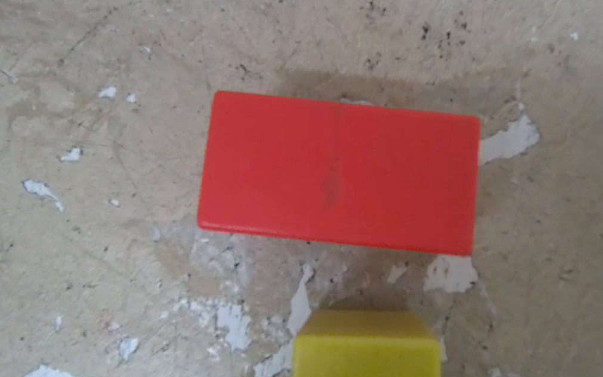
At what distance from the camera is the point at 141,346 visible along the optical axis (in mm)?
119

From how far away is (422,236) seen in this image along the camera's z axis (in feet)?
0.275

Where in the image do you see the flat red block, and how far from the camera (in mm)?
[340,173], 87 mm

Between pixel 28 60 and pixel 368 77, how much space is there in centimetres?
10.2

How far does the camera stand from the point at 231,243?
0.119m

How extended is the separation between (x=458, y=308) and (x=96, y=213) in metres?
0.107

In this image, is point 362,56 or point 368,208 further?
point 362,56

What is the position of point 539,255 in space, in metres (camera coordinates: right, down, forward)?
(0.069, 0.018, 0.107)

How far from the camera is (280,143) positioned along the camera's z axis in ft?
0.294

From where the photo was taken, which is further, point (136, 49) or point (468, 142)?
point (136, 49)

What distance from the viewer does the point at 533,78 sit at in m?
0.113

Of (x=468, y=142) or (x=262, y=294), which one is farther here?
(x=262, y=294)

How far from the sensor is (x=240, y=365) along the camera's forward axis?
0.115 metres

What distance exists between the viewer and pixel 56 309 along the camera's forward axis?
124 millimetres

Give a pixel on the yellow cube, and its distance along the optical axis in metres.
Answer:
(364, 370), 0.081 metres

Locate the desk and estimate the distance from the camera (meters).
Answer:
(34, 80), 0.132 meters

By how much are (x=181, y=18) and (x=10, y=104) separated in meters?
0.055

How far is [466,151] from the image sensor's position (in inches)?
3.32

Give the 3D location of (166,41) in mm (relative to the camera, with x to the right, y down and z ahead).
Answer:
(-40, -41, 129)
